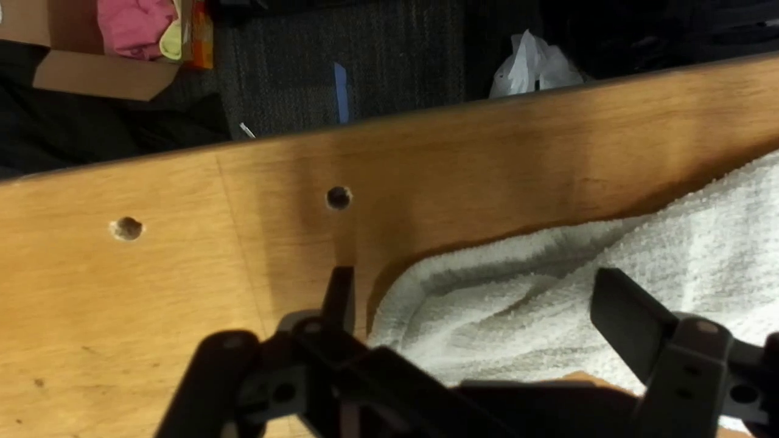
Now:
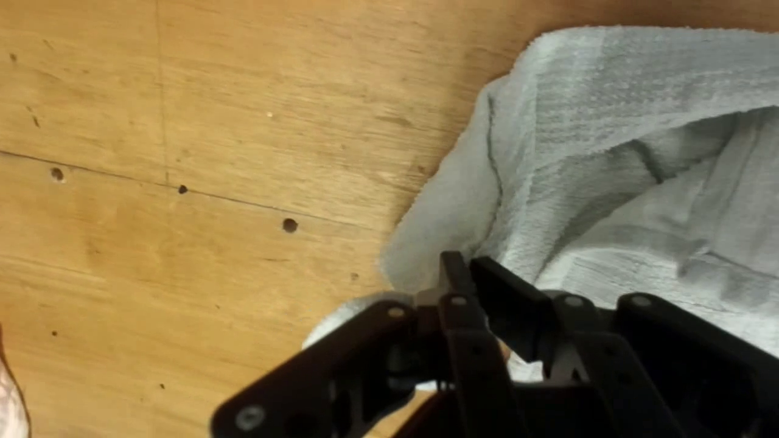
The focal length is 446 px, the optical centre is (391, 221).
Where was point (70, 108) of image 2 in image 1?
[141, 415]
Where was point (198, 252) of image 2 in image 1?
out of view
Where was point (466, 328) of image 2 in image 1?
on the gripper
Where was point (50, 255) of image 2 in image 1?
out of view
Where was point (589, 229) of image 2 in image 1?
out of view
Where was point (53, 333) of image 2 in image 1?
out of view
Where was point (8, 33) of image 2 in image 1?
[27, 355]
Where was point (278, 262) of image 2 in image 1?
out of view
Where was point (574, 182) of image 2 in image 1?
out of view
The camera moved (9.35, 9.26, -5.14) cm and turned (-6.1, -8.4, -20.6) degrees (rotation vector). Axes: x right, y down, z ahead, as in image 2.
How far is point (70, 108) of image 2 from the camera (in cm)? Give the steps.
Match in image 1: (141, 415)
Lens distortion: small
With the camera's turn undone = (141, 415) rotated by (6.1, 8.4, 20.6) degrees = (188, 272)
Disparity in y = 272 - 108 = 164 px
Pixels from centre = 272 - 221 = 51 px
Depth = (focal length · move down - pixels from centre · move ahead) / disparity = (446 · 9.26 - 51 · (-5.14)) / 164 = (4129.96 - (-262.14)) / 164 = 4392.1 / 164 = 26.8 cm
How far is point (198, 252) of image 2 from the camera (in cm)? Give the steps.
Match in image 1: out of view, so can't triangulate
Depth ≈ 28.4 cm
